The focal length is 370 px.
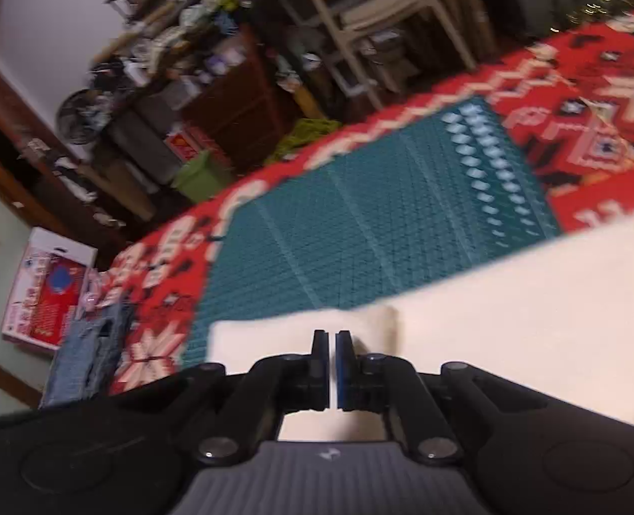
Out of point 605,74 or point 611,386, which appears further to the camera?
point 605,74

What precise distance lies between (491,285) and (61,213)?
6.971ft

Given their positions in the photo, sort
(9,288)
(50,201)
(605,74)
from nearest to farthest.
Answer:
(605,74) < (9,288) < (50,201)

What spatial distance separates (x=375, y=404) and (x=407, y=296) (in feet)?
0.370

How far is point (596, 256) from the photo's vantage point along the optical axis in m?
0.134

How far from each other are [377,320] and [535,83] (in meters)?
0.255

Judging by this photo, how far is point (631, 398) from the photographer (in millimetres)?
94

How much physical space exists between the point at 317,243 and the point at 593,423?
0.253 meters

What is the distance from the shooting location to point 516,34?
1185 mm

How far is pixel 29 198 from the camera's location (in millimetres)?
1360

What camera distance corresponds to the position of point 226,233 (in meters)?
0.402

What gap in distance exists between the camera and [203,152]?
178.5cm

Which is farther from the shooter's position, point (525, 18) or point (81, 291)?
point (81, 291)

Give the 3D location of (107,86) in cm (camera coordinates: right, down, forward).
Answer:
(-120.1, -96.3, 171.8)

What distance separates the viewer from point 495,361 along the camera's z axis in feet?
0.463

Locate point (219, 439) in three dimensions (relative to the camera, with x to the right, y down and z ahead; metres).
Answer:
(-0.017, 0.032, 0.058)

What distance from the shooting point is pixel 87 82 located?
185.3 cm

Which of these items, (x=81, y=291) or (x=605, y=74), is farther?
(x=81, y=291)

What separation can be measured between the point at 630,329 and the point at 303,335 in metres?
0.155

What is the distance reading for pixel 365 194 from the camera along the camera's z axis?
30.0cm

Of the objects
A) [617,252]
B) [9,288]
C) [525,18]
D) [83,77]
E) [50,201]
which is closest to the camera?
[617,252]

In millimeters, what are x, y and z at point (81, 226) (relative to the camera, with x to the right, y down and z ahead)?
(-1293, -162, 1745)

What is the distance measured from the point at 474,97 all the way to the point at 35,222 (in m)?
1.827
